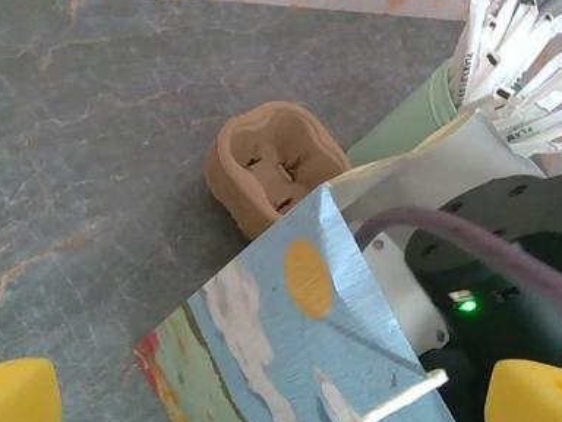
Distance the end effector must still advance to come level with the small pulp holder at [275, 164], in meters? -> 0.383 m
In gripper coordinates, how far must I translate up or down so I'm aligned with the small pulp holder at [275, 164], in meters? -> down 0.139 m
